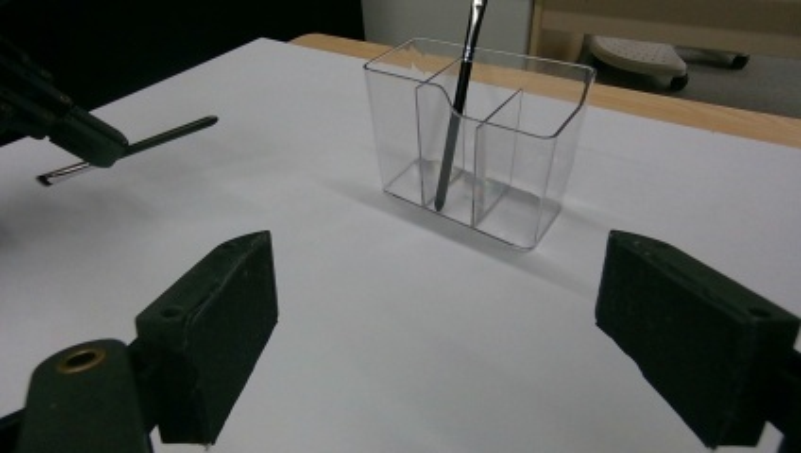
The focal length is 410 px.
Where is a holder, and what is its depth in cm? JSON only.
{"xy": [526, 93], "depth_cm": 26.4}
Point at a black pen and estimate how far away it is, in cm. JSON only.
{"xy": [460, 85], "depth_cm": 27.0}
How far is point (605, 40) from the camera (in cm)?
173.6
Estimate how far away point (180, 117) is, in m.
0.458
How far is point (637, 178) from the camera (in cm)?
31.4
